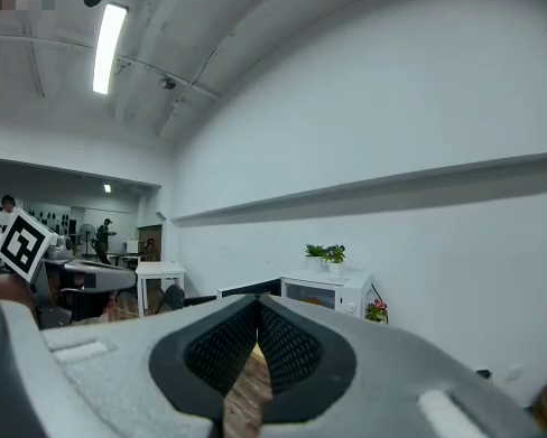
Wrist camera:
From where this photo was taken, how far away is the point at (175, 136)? 264.2cm
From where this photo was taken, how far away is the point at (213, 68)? 144.1cm
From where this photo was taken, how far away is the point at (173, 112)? 200.2cm
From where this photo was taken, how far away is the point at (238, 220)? 165.9cm
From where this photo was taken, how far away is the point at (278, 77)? 123.5cm
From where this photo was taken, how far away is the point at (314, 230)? 114.2cm
